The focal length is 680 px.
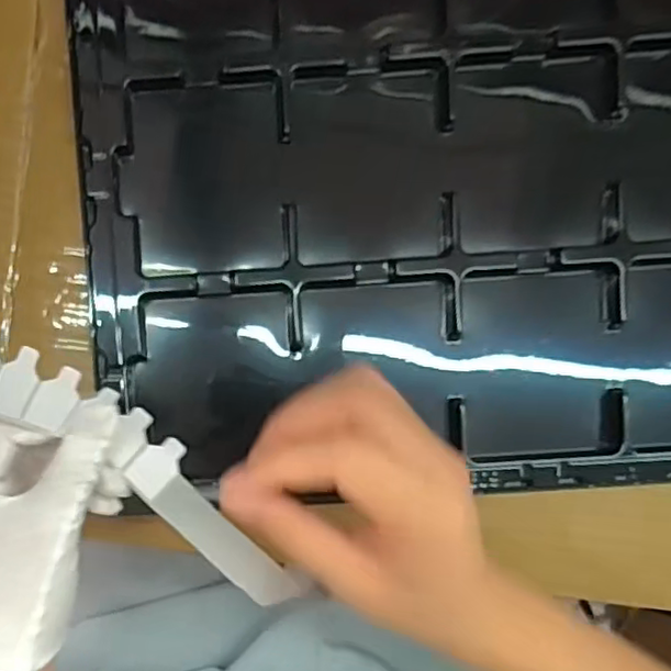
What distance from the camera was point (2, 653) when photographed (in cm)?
25.2

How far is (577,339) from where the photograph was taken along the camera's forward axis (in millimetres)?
395

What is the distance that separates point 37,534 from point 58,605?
0.036 metres

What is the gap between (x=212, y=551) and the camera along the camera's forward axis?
0.970 feet

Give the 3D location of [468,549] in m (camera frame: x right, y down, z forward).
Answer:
(0.045, 0.081, 0.251)

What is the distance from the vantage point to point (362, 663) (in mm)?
420

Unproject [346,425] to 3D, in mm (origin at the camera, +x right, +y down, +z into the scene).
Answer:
(1, 36, 253)

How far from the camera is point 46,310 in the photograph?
35.1cm

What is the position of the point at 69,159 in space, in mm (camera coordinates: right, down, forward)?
(-144, -88, 359)

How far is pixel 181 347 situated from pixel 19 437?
153mm

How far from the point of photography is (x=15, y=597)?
250 mm

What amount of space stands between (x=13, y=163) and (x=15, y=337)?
9.1 cm

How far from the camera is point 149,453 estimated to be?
0.947 feet

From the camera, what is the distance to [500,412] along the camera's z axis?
1.250ft

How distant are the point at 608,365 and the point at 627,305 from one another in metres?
0.031

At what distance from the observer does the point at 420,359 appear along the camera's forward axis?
37.7cm
